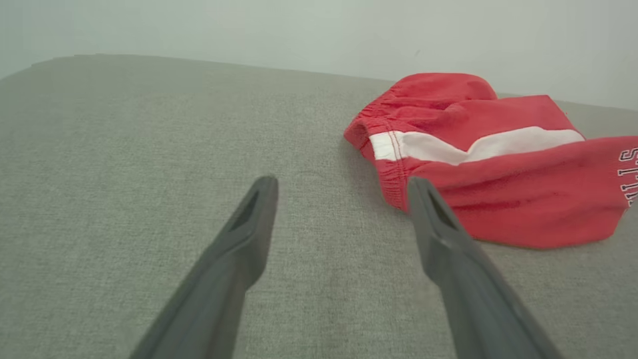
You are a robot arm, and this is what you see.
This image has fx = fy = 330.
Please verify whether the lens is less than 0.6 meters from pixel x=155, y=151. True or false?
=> true
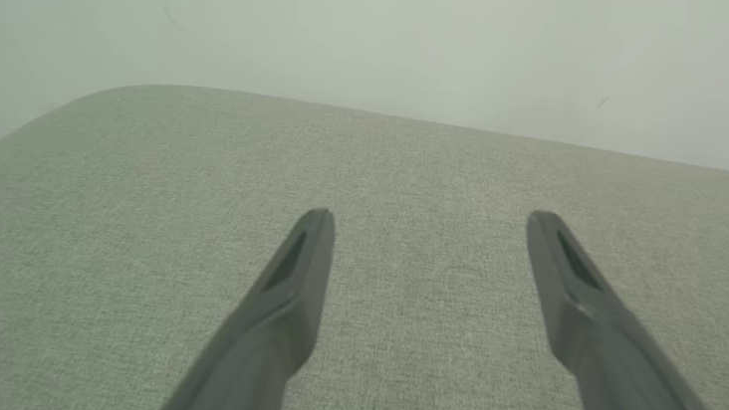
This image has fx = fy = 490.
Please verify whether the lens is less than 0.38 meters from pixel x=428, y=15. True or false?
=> false
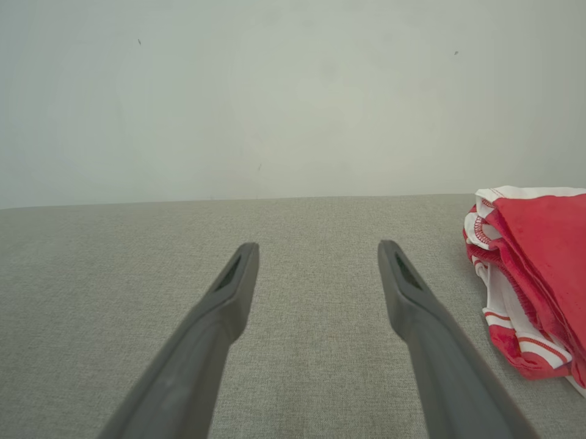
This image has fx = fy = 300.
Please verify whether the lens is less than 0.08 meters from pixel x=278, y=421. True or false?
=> false
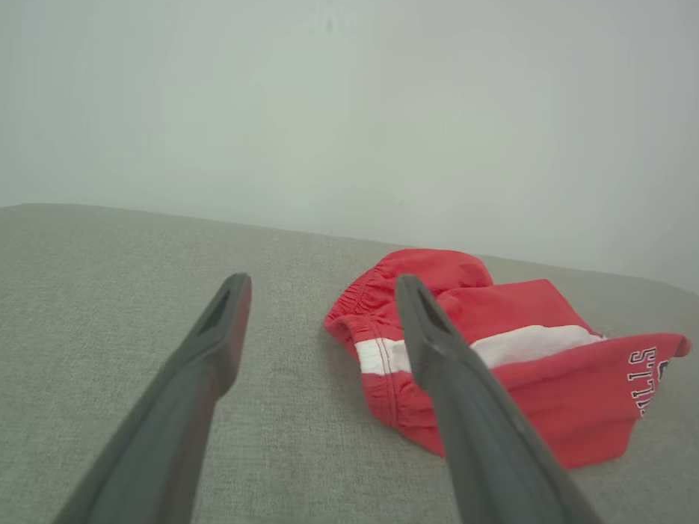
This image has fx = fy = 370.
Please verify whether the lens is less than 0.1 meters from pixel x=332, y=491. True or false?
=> false
